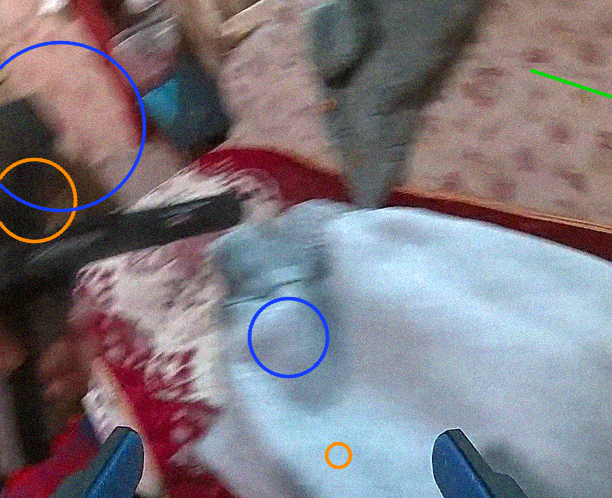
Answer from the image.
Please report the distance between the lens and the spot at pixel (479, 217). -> 478 millimeters
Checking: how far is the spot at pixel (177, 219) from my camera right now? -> 170 millimeters
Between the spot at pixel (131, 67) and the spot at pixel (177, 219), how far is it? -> 1010 millimeters
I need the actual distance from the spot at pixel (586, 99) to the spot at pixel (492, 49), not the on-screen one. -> 148 millimeters
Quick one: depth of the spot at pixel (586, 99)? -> 357 millimeters
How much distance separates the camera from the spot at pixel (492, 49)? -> 446 millimeters
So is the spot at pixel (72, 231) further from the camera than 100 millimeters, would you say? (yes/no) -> yes
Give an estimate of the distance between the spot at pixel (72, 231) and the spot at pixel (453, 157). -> 488 millimeters
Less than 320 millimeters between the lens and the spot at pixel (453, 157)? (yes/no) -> no
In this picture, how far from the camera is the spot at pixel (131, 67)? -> 937 millimeters
